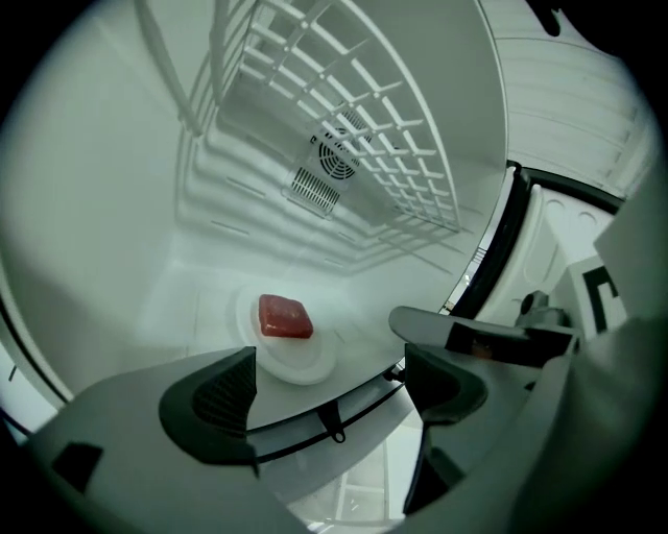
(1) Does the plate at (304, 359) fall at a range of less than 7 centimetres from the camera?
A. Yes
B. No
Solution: B
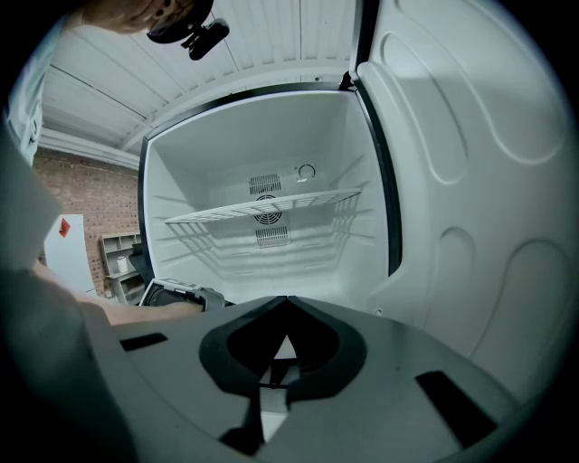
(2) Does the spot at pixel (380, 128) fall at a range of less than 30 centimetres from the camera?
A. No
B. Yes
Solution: B
